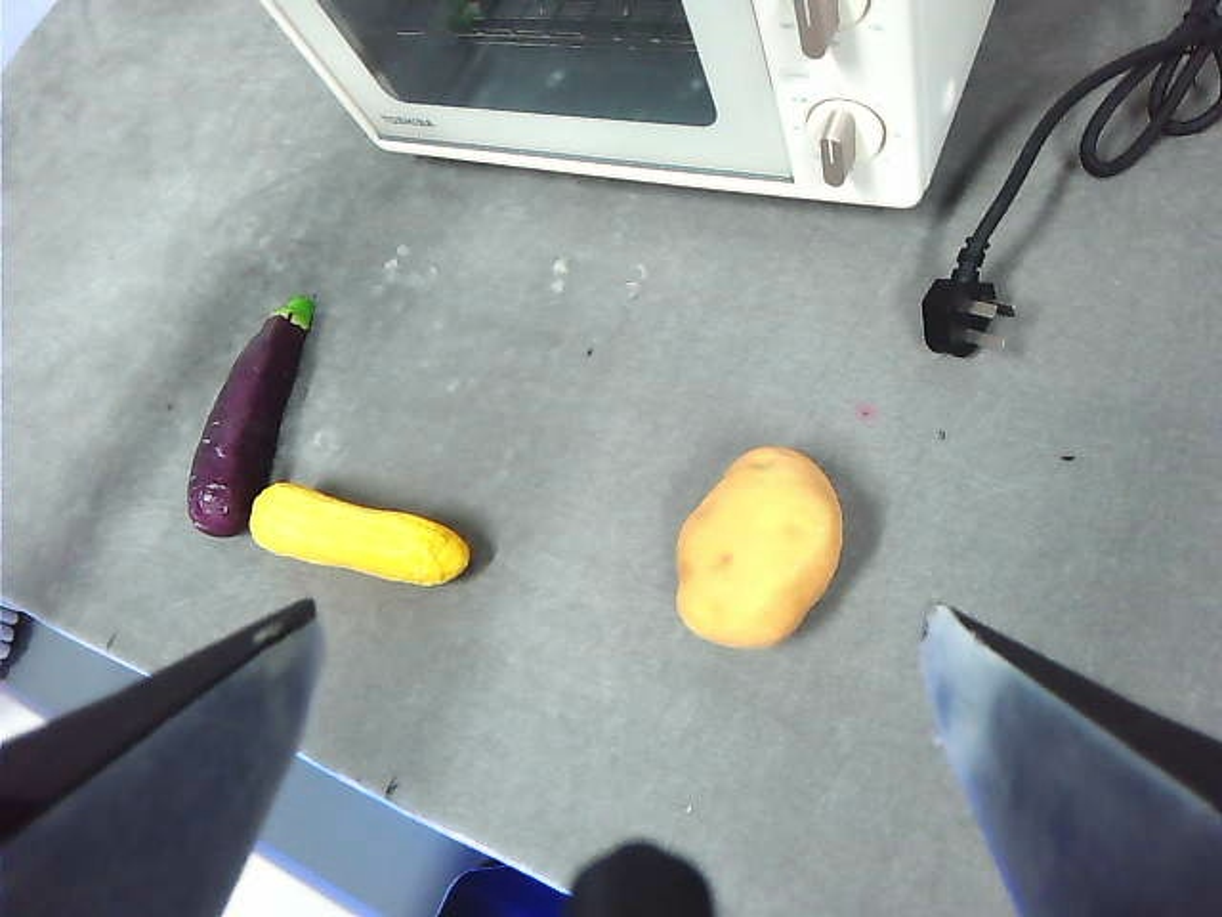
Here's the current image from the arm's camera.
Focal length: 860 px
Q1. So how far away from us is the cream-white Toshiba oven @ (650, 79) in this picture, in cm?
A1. 42.4 centimeters from the camera.

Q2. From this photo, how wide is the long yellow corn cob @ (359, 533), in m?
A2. About 0.034 meters.

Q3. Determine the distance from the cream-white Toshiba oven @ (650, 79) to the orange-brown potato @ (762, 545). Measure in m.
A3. 0.237 meters or so.

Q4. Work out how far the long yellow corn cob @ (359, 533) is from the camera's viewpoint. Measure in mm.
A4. I'd say 444 millimeters.

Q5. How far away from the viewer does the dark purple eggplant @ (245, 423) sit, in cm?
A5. Roughly 51.2 centimeters.

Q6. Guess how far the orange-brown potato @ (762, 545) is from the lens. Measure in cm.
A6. The orange-brown potato @ (762, 545) sits about 35.3 centimeters away.

